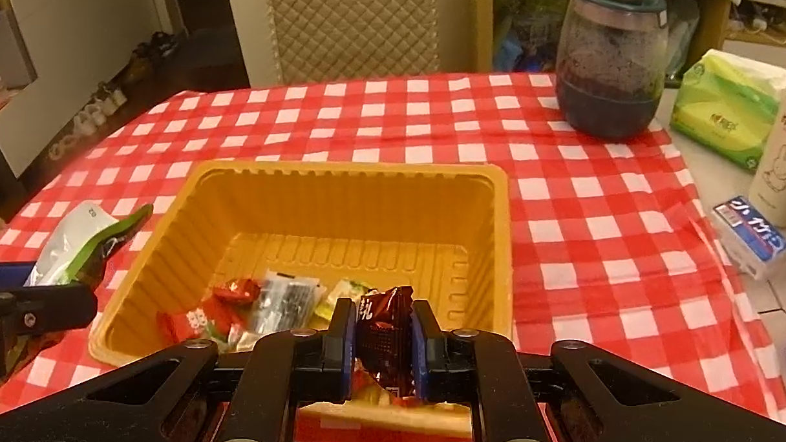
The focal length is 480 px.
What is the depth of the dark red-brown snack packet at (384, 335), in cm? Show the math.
True size ~ 2.7 cm
Endpoints: (384, 291), (384, 388)
Apparent size = 388 - 291 = 97 px
Distance = focal length * true size / apparent size = 480 * 2.7 / 97 = 13.4 cm
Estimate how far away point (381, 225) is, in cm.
40.4
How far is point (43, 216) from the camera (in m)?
0.49
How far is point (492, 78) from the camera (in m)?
0.62
